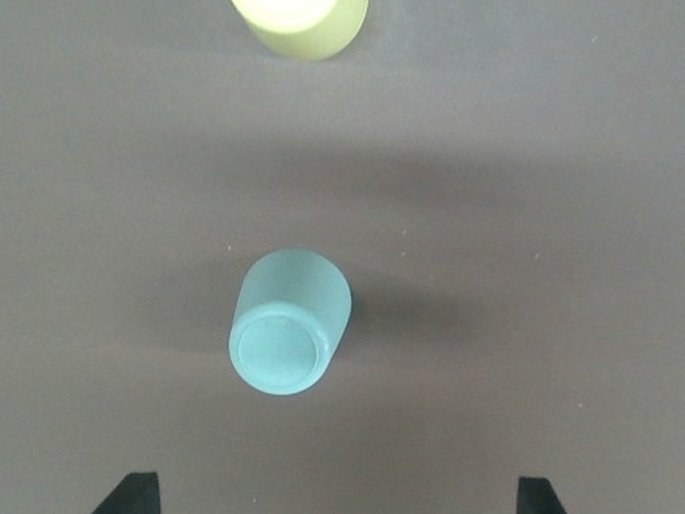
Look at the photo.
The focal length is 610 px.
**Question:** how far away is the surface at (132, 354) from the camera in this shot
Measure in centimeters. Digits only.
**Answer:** 44.0

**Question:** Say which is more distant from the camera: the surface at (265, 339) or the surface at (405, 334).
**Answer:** surface at (405, 334)

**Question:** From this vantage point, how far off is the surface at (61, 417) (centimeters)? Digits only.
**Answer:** 45.8

